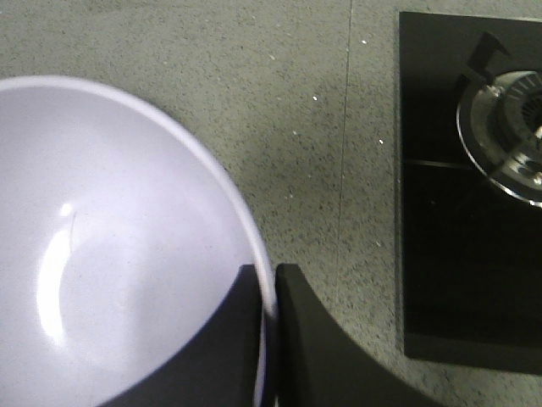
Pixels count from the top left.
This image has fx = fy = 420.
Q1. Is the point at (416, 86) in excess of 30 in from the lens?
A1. No.

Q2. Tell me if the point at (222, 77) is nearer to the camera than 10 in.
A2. No.

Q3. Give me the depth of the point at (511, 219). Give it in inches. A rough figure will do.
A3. About 16 in.

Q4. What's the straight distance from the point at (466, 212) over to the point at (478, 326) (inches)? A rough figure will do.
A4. About 4 in.

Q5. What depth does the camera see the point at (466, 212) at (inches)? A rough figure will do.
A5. About 16 in.

